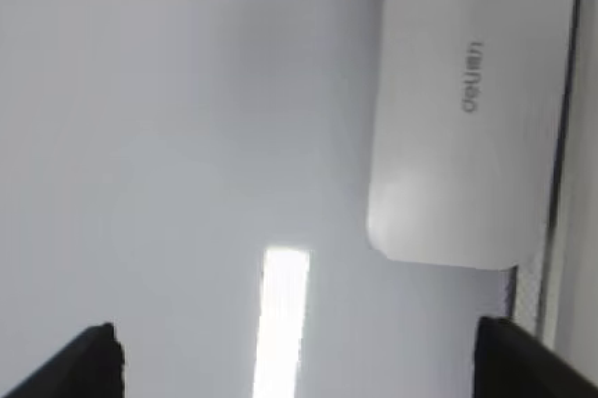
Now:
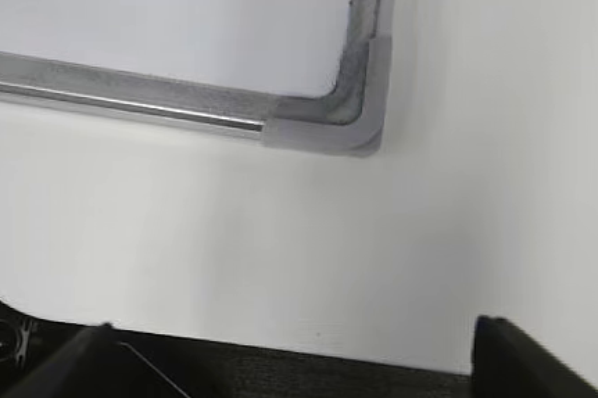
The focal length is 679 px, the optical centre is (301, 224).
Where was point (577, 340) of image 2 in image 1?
out of view
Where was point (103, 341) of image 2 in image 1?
on the gripper
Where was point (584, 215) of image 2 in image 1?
out of view
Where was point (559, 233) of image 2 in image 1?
out of view
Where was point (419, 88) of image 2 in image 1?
out of view
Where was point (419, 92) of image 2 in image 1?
out of view
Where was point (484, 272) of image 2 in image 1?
out of view
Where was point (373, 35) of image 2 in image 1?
out of view
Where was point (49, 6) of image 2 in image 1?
out of view
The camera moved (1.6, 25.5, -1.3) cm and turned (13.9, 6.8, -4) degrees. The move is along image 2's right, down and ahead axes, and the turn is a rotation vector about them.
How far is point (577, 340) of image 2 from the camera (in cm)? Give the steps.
Same point in image 1: out of view, so can't triangulate
Depth: about 27.0 cm
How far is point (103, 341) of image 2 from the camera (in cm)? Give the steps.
Same point in image 1: it moves with the camera, so can't triangulate
Depth: about 10.7 cm
